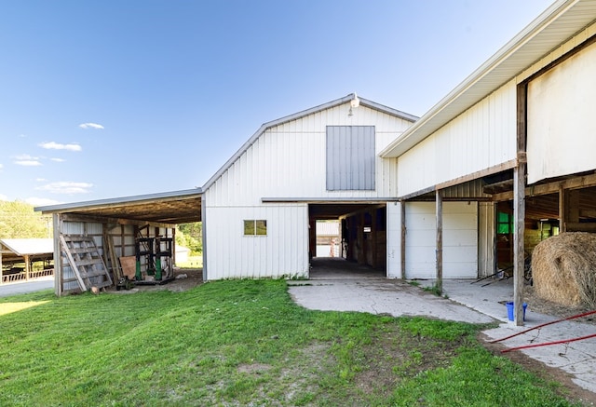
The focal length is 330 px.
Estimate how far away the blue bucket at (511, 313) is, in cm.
481.6
